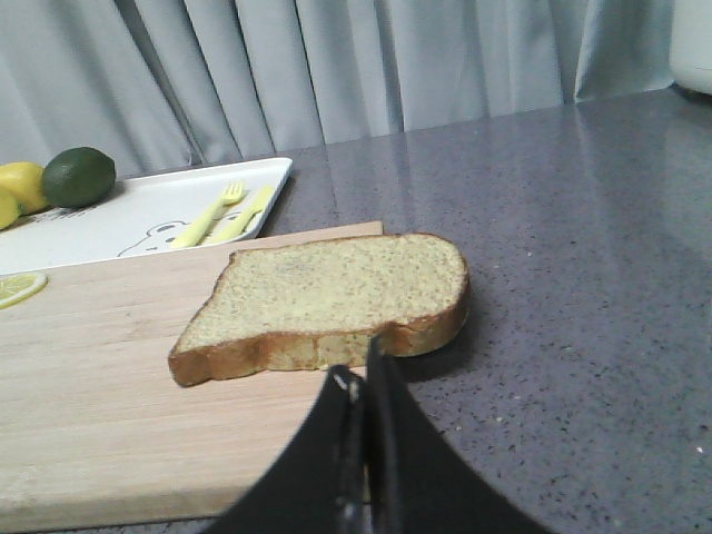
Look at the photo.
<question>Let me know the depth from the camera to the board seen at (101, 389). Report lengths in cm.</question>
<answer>27.0 cm</answer>
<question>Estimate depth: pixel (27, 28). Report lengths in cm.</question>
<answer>70.4 cm</answer>
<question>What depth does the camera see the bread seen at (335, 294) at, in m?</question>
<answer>0.280 m</answer>
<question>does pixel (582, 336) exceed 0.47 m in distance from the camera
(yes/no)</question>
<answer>no</answer>
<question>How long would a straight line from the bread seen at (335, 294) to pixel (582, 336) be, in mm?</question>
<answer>123 mm</answer>
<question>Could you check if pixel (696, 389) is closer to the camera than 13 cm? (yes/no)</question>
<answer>no</answer>
